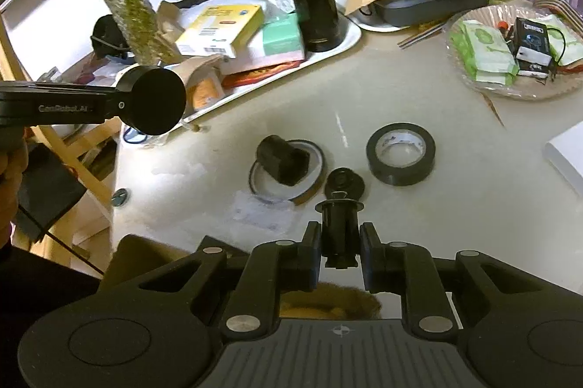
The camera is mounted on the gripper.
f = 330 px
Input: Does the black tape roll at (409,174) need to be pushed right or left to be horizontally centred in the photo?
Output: left
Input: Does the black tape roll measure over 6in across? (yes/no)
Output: no
